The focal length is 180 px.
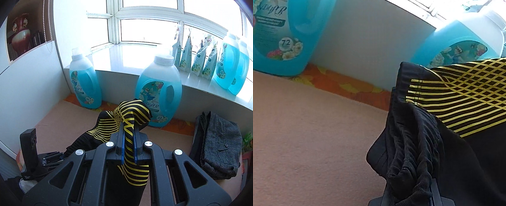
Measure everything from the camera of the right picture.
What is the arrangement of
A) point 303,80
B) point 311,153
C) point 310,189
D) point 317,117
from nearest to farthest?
point 310,189
point 311,153
point 317,117
point 303,80

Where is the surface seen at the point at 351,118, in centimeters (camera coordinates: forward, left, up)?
(29.3, 4.6, -2.4)

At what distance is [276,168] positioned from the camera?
0.173 m

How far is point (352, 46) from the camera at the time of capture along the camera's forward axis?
0.374 meters

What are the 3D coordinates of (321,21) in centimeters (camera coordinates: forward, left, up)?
(29.9, 10.9, 15.1)

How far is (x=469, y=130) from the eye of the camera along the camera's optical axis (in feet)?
0.491

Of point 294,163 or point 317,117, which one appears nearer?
point 294,163

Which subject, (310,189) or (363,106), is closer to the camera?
(310,189)

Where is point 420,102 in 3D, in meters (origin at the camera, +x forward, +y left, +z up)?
(0.178, -0.041, 0.001)

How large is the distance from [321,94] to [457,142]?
0.799 feet

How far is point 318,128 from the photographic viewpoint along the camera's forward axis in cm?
24.7

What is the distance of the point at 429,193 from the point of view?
3.32 inches

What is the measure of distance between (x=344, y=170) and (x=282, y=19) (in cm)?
26.1

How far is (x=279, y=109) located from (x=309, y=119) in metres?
0.049

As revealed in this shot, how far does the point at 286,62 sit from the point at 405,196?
0.316m

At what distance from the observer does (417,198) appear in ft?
0.268

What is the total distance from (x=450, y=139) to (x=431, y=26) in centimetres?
28.8

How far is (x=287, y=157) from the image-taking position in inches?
7.47

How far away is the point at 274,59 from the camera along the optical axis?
0.294 meters

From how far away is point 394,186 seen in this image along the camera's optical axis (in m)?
0.093

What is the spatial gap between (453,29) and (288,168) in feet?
1.096

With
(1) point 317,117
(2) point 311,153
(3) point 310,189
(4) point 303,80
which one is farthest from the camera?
(4) point 303,80
